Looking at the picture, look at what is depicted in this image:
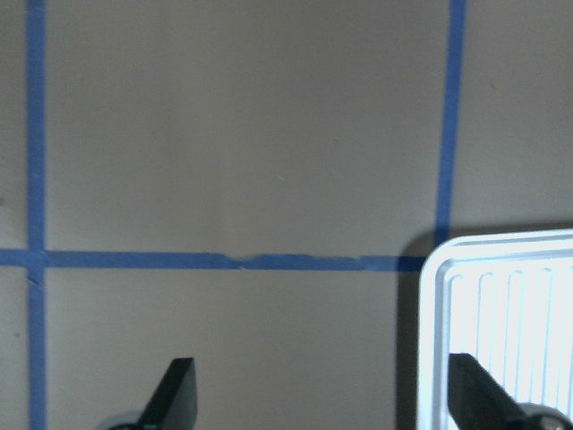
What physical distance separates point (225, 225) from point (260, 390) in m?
0.107

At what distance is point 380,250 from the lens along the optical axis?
260mm

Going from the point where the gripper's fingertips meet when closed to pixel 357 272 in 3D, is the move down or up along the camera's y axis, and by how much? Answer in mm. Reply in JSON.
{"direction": "up", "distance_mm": 22}

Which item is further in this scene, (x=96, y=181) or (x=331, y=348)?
(x=331, y=348)

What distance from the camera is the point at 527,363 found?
0.916 ft

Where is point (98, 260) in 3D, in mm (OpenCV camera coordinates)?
(-110, 26, 241)

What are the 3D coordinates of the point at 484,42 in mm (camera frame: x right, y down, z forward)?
(119, -105, 252)

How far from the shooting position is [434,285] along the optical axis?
263 millimetres

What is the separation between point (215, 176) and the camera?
243 millimetres

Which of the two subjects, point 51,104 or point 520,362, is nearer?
point 51,104

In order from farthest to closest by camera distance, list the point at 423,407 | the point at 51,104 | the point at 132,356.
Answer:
the point at 423,407 > the point at 132,356 > the point at 51,104

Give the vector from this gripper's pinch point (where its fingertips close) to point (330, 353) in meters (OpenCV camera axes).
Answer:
(0.015, 0.030, 0.104)

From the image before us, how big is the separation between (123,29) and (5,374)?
21.0 centimetres

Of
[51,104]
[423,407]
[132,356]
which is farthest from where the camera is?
[423,407]

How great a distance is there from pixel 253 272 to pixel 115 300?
0.271ft

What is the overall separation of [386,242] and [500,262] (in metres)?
0.077

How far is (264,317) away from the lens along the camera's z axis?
0.257 metres

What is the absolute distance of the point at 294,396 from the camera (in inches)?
10.42

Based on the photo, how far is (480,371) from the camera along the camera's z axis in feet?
0.420

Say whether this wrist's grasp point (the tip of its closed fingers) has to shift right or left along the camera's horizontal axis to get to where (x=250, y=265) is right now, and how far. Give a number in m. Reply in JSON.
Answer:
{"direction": "left", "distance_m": 0.035}

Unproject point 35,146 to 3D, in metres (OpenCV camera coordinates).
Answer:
(-0.140, -0.038, 0.230)

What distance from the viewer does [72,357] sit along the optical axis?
0.806 ft

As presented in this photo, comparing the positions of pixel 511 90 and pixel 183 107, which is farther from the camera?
pixel 511 90

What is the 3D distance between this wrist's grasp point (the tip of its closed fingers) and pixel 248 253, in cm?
10.4

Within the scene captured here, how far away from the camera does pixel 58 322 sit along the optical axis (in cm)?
24.2

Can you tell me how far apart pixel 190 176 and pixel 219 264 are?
0.182 ft

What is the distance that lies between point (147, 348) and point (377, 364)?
0.144 meters
